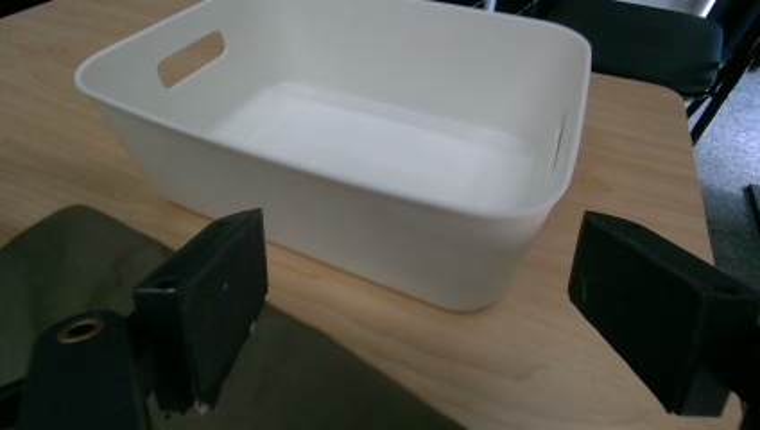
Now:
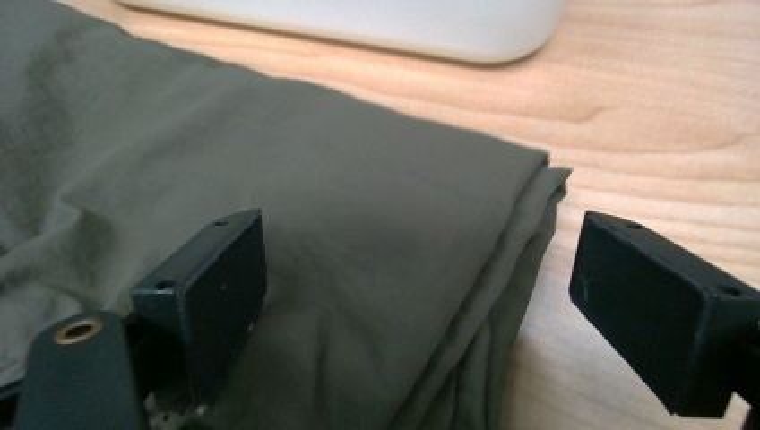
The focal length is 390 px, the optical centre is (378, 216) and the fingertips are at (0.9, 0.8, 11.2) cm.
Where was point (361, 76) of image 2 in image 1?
[348, 305]
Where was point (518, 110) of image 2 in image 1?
[471, 360]
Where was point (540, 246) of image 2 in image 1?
out of view
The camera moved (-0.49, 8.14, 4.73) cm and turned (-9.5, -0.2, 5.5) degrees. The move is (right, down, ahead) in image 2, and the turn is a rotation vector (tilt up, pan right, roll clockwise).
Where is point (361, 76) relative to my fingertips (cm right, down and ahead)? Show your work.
In image 1: (348, 305)
Lens distortion: small
With the camera's turn undone = (348, 305) rotated by (9.5, 0.2, -5.5) degrees = (355, 241)
Disparity in y = 241 - 76 = 165 px
Pixels from centre = 241 - 216 = 25 px
Depth = (focal length × move down - pixels from centre × move ahead) / disparity = (390 × 8.14 - 25 × 4.73) / 165 = (3174.6 - 118.25) / 165 = 3056.35 / 165 = 18.5 cm
Right of the camera = (x - centre x) × depth / focal length = (361 - 378) × 18.5 / 390 = -0.8 cm
Down from the camera = (y - centre y) × depth / focal length = (76 - 216) × 18.5 / 390 = -6.6 cm
From the fingertips = (right, down, depth) - fingertips = (-0.8, -6.6, 18.5) - (0.9, 0.8, 11.2) = (-1.7, -7.4, 7.3) cm
Between the fingers? no
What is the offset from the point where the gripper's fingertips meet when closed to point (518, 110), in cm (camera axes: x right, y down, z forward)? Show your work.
In image 1: (471, 360)
Lens distortion: small
With the camera's turn undone = (471, 360) rotated by (9.5, 0.2, -5.5) degrees = (478, 281)
Disparity in y = 281 - 110 = 171 px
Pixels from centre = 281 - 216 = 65 px
Depth = (focal length × move down - pixels from centre × move ahead) / disparity = (390 × 8.14 - 65 × 4.73) / 171 = (3174.6 - 307.45) / 171 = 2867.15 / 171 = 16.8 cm
Right of the camera = (x - centre x) × depth / focal length = (518 - 378) × 16.8 / 390 = 6.0 cm
Down from the camera = (y - centre y) × depth / focal length = (110 - 216) × 16.8 / 390 = -4.6 cm
From the fingertips = (right, down, depth) - fingertips = (6.0, -4.6, 16.8) - (0.9, 0.8, 11.2) = (5.1, -5.4, 5.6) cm
Between the fingers? no
